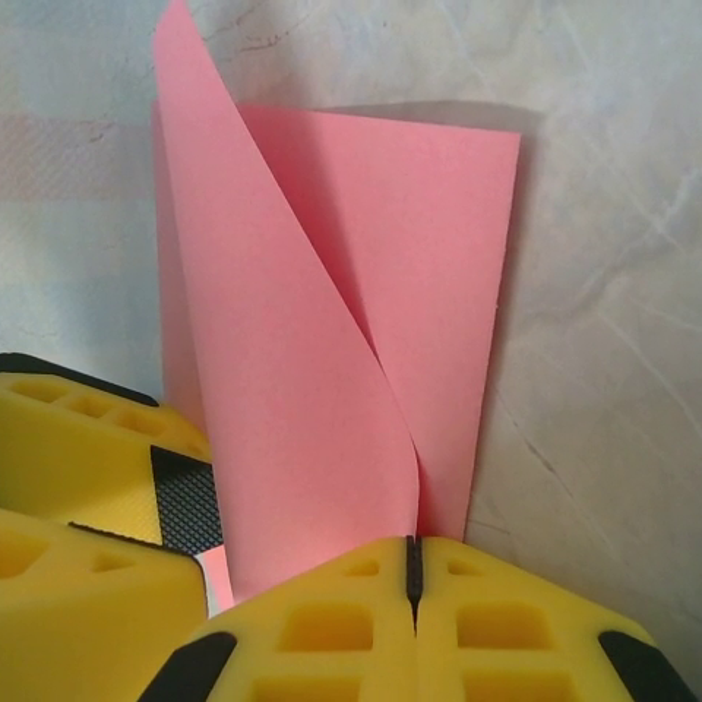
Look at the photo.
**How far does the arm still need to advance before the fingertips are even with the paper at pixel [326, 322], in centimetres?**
1.6 cm

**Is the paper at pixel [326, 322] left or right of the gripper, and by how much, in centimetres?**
left: 1.4 cm

